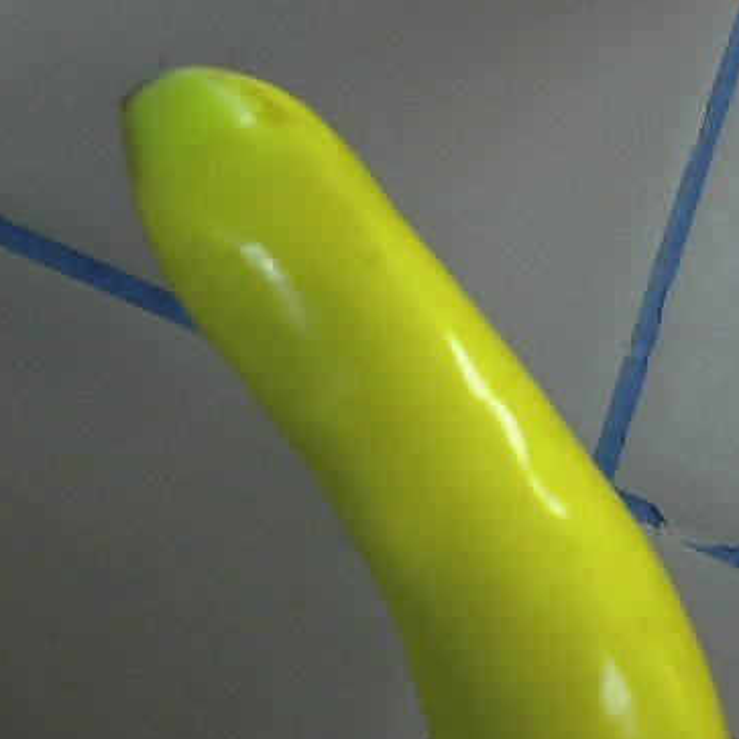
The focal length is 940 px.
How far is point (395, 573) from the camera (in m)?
0.129
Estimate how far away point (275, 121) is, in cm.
14.8
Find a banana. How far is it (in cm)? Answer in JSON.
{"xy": [552, 652], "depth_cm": 11.9}
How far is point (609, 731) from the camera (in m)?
0.115
